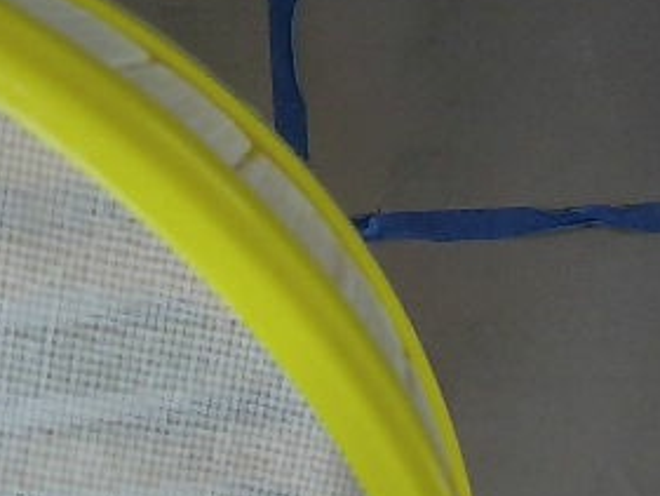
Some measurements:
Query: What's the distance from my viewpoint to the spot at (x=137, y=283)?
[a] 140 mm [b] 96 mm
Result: a
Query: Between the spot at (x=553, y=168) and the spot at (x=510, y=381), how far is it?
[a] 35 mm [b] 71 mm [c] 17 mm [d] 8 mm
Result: b
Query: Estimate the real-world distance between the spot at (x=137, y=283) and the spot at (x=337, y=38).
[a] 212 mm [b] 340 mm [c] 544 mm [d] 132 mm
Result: a
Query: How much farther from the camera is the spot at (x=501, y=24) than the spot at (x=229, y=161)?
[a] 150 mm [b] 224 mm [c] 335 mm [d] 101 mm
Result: b
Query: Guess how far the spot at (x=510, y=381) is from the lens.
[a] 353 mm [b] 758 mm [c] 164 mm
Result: a
